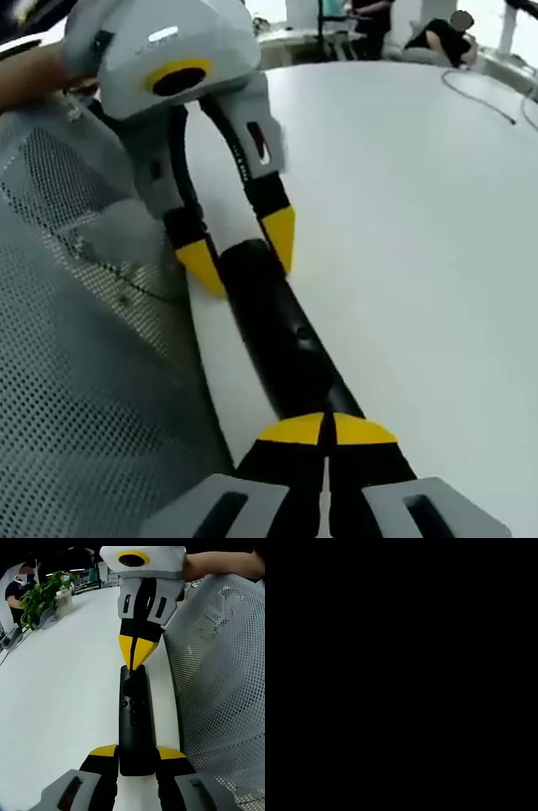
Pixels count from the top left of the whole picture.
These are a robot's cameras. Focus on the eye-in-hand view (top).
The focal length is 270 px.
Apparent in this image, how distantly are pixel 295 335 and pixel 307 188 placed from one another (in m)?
0.150

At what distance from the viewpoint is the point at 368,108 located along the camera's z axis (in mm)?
346

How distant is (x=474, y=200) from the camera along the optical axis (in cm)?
20.2

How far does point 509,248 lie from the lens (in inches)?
6.45

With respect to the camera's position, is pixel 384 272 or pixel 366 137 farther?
pixel 366 137

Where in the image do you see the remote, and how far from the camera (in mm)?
(285, 336), 147 mm

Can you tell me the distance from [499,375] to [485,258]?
10.0 cm

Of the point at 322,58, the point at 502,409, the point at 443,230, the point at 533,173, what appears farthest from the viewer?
the point at 322,58

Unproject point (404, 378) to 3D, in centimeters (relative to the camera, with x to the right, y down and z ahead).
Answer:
(7.8, 6.5, 13.2)

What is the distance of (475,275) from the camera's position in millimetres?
158

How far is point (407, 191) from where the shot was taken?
0.725 feet

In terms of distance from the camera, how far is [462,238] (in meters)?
0.179

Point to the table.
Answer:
(488, 274)

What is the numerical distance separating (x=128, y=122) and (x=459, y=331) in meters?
0.237

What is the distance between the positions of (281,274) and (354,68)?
0.668 m

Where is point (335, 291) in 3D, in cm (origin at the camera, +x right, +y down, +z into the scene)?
(4.5, 1.5, 17.6)

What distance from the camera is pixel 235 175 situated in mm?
277

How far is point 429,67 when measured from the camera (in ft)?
1.877

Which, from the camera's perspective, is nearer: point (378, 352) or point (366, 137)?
point (378, 352)
